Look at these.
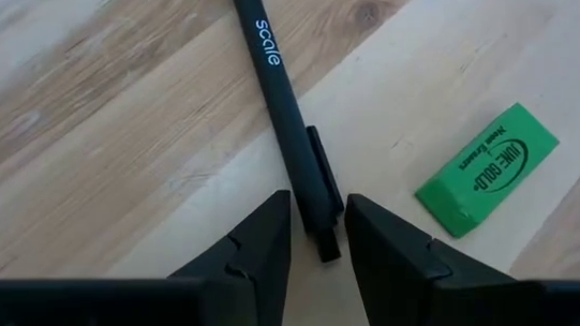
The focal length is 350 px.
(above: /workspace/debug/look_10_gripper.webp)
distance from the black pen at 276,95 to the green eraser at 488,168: 7.3 cm
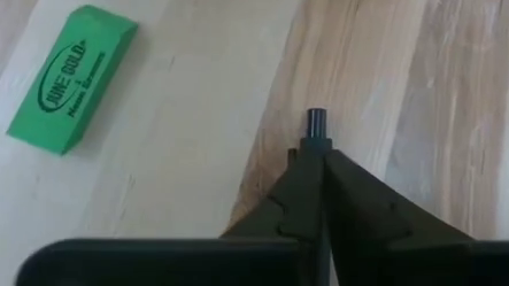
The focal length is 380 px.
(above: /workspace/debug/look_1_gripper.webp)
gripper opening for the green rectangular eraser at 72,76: 2.1 cm
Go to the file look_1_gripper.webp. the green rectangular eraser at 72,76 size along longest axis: 4.8 cm
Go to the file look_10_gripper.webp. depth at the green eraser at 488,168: 11.2 cm
